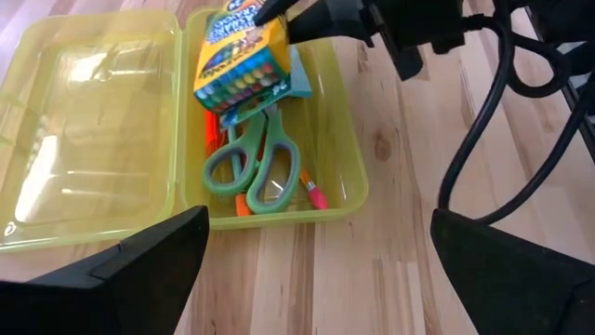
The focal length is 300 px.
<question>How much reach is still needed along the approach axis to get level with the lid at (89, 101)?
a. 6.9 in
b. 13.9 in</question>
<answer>a. 6.9 in</answer>
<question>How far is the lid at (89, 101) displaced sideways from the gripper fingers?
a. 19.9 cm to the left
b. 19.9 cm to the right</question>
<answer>a. 19.9 cm to the left</answer>
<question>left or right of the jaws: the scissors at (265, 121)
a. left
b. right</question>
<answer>a. left</answer>
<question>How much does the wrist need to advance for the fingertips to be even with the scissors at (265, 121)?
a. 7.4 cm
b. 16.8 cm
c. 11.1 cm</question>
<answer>b. 16.8 cm</answer>
